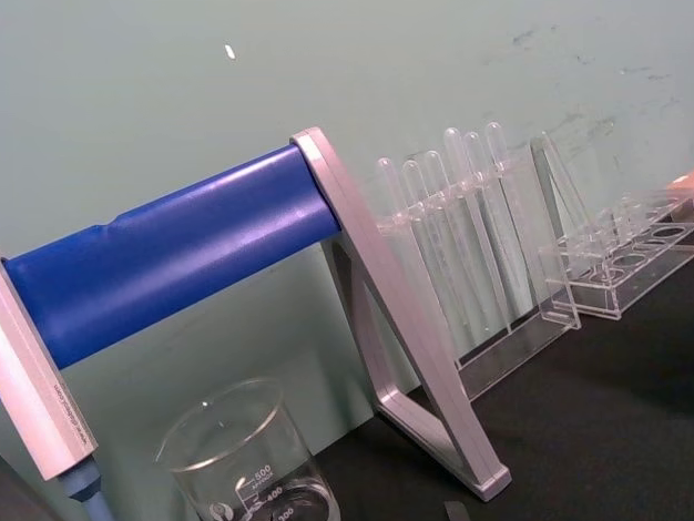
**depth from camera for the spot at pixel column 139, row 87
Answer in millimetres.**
388 millimetres.

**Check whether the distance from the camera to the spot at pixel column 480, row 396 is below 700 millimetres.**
Yes.

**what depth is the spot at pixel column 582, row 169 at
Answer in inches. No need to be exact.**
24 inches.

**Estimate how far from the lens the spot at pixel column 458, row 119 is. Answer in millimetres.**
509 millimetres.

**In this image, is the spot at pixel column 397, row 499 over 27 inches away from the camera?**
No.

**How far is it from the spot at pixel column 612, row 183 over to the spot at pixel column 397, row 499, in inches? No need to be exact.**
21 inches.

